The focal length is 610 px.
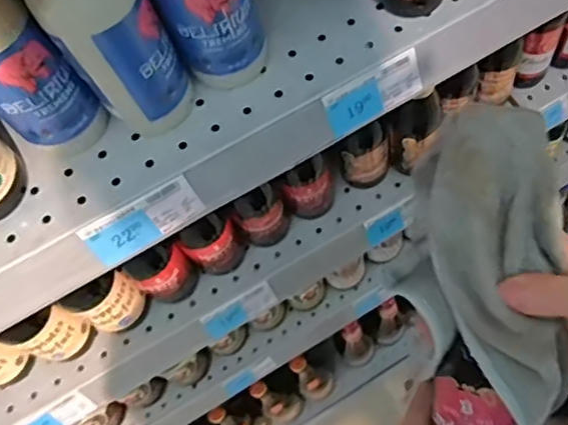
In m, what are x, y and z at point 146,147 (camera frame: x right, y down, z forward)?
(-0.095, -0.046, 0.439)

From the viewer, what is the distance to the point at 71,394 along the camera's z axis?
657 mm

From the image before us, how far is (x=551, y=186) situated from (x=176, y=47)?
25.8 centimetres

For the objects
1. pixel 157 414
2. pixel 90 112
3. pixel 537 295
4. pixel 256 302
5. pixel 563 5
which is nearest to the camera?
pixel 537 295

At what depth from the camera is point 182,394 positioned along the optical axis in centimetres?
92.6

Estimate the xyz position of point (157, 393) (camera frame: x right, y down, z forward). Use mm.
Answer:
(-178, 259, 896)

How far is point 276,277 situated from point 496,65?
32.3 cm

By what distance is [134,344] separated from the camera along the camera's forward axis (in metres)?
0.655

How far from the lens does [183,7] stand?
370mm

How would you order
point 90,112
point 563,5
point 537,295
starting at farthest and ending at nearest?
point 563,5 > point 90,112 > point 537,295

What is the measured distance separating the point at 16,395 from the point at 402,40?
51.5 centimetres

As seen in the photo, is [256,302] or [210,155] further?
[256,302]

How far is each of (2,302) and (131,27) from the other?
20.9 cm

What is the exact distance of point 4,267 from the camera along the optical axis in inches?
16.57

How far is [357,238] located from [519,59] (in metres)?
0.257

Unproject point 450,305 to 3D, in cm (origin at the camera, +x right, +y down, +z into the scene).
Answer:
(7.7, 4.3, 27.6)

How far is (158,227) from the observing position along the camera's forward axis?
452 millimetres

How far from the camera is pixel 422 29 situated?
1.457ft

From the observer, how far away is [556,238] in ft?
0.899

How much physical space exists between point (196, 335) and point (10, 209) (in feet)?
0.909

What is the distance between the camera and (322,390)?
1.111 metres

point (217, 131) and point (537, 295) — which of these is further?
point (217, 131)

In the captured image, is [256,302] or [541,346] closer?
[541,346]
